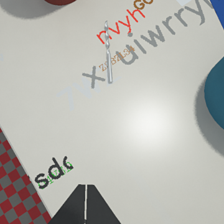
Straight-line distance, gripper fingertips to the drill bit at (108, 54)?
Roughly 14.5 centimeters.
